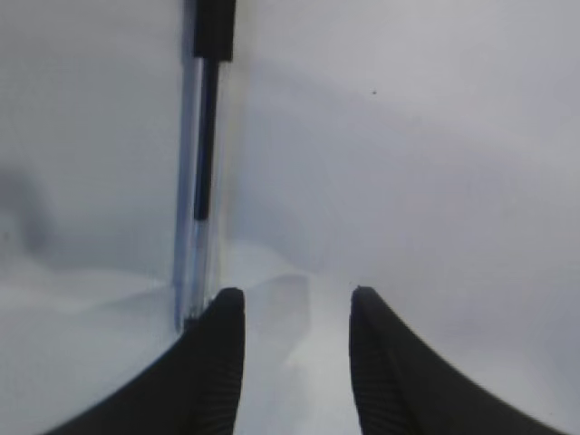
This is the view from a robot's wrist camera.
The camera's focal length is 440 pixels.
Question: Is the spot at 342,197 nearer than 5.7 cm to the camera or not? Answer yes or no.
Answer: No.

Question: Is the spot at 196,49 nearer than 5 cm to the camera or not? Answer yes or no.
Answer: No.

Question: Is the spot at 472,369 nearer than 28 cm to the camera or not? Answer yes or no.
Answer: Yes.

Question: Is the spot at 401,130 nearer than 20 cm to the camera or not? Answer yes or no.
Answer: Yes.

